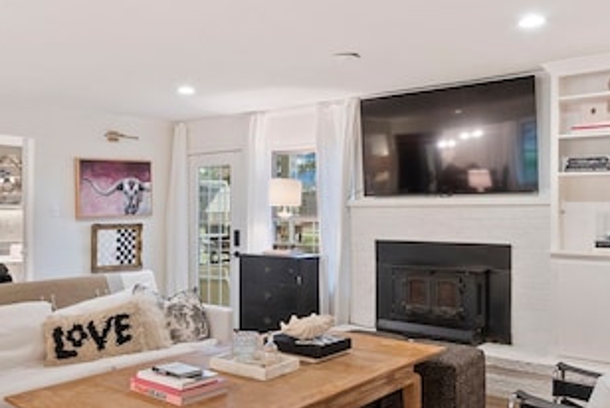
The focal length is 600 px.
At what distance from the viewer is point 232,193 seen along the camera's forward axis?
6656mm

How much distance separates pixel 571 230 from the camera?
178 inches

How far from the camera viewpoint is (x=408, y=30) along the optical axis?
357 cm

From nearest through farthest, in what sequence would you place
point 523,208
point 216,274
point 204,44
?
point 204,44 < point 523,208 < point 216,274

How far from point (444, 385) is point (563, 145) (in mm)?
2197

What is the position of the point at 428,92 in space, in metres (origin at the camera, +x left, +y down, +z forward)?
(-1.05, -0.96, 5.13)

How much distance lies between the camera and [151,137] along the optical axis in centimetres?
702

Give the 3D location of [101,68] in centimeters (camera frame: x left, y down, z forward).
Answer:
(153, -102, 447)

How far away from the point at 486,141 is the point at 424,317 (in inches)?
61.5

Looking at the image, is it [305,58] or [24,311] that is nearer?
[24,311]

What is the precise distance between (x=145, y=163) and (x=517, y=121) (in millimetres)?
4213

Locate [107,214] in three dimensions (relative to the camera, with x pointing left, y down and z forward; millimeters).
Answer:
(2191, 122, 6574)

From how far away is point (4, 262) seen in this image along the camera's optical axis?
18.7 ft

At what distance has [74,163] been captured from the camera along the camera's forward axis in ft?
20.7

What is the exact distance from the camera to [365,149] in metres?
5.54

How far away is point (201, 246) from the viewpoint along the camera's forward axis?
7.00 metres

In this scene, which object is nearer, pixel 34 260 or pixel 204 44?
pixel 204 44

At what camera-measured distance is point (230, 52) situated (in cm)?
403

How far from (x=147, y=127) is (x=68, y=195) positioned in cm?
126

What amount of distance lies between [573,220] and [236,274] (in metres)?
3.48

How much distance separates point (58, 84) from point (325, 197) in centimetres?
257

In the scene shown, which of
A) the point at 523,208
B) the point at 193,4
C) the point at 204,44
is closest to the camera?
the point at 193,4
